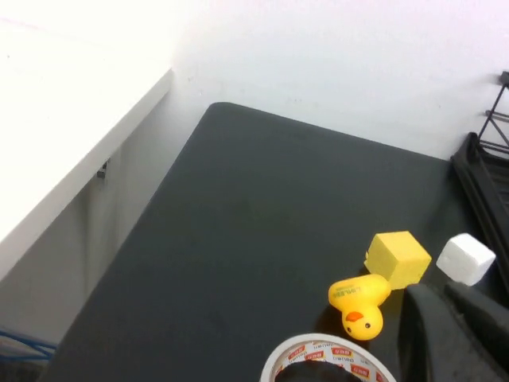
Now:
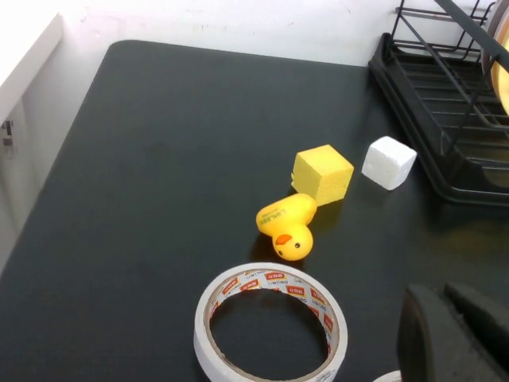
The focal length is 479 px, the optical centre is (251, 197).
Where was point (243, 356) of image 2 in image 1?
out of view
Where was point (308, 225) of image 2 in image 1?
[379, 306]
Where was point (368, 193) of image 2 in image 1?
[441, 287]
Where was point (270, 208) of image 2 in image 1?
[345, 283]
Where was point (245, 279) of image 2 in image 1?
[311, 349]
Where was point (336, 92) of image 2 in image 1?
[416, 181]
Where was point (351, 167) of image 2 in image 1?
[429, 258]
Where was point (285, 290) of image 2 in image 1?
[349, 369]
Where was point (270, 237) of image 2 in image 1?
[340, 312]
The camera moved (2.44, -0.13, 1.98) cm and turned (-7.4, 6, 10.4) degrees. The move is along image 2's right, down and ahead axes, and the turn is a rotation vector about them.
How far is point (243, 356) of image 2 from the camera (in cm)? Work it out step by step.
In image 1: out of view, so can't triangulate
Estimated depth ≈ 28.6 cm
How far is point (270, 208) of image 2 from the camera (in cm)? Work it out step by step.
In image 1: (345, 283)
Lens distortion: small
With the camera's turn undone = (345, 283) rotated by (7.4, -6, -10.4) degrees = (301, 206)
Shift in x = 301 − 270 = 31 px
Pixels from centre = 301 − 251 = 50 px
Depth = (focal length × move right − pixels from centre × move ahead) ÷ shift = (479 × 2.44 − 50 × 1.98) ÷ 31 = (1168.76 − 99) ÷ 31 = 1069.76 ÷ 31 = 34.5 cm
